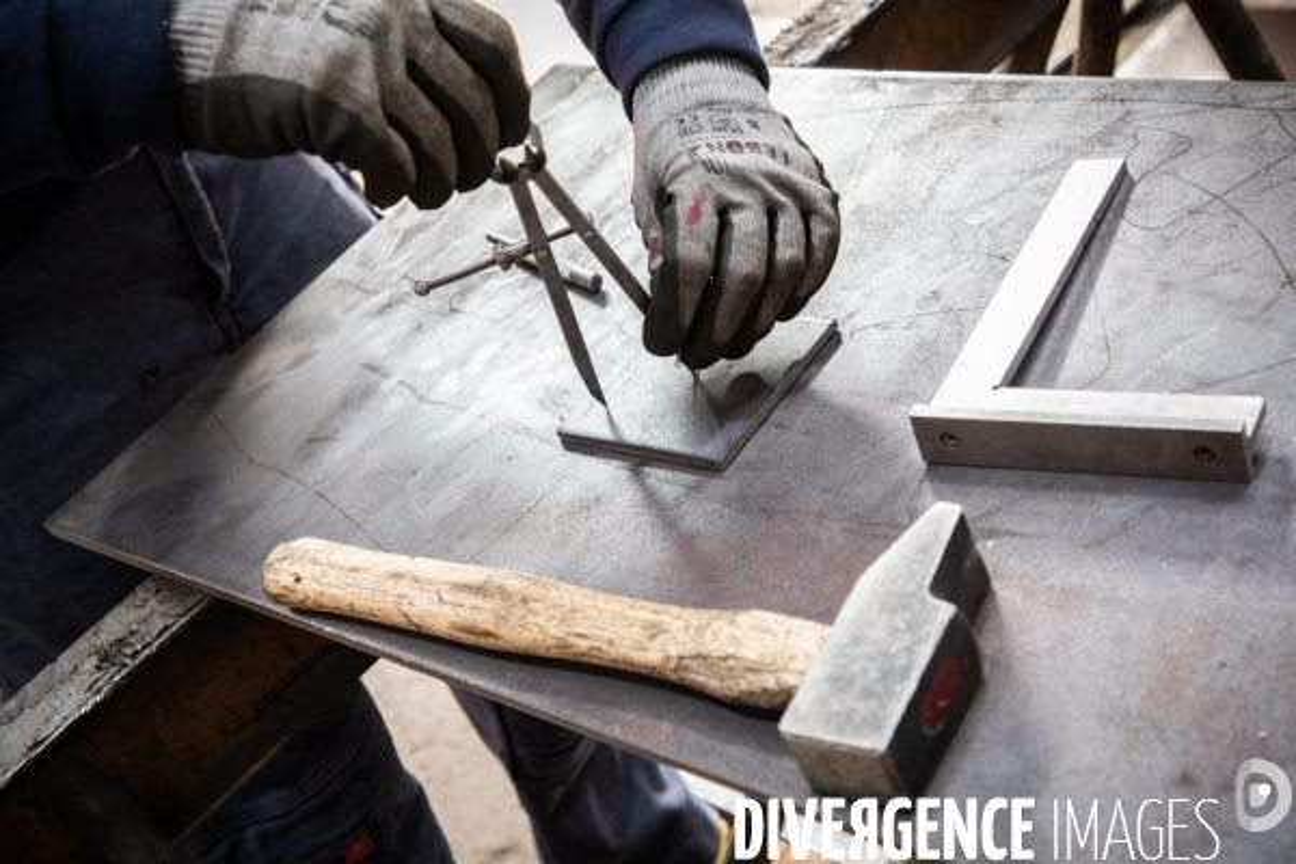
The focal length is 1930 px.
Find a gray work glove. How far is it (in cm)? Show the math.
Pixel: (724, 210)
Edge pixels: (709, 57), (739, 355)
Size in the image = sqrt((739 - 709)^2 + (355 - 57)^2) = 300 px
True size: about 15.7 cm
Depth = focal length * true size / size in the image = 1930 * 15.7 / 300 = 101.0 cm
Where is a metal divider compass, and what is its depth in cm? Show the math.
Pixel: (545, 251)
Edge pixels: (502, 156), (605, 405)
Size in the image = sqrt((605 - 502)^2 + (405 - 156)^2) = 269 px
True size: about 14.3 cm
Depth = focal length * true size / size in the image = 1930 * 14.3 / 269 = 102.6 cm
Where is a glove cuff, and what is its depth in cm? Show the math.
Pixel: (696, 87)
Edge pixels: (636, 96), (759, 78)
Size in the image = sqrt((759 - 636)^2 + (96 - 78)^2) = 124 px
True size: about 7.1 cm
Depth = focal length * true size / size in the image = 1930 * 7.1 / 124 = 110.5 cm
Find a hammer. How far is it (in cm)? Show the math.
Pixel: (735, 657)
Edge pixels: (262, 579), (975, 677)
Size in the image = sqrt((975 - 262)^2 + (677 - 579)^2) = 720 px
True size: about 31.2 cm
Depth = focal length * true size / size in the image = 1930 * 31.2 / 720 = 83.6 cm
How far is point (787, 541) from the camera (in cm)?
93.0
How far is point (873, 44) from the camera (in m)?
1.381
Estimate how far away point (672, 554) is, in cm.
95.3
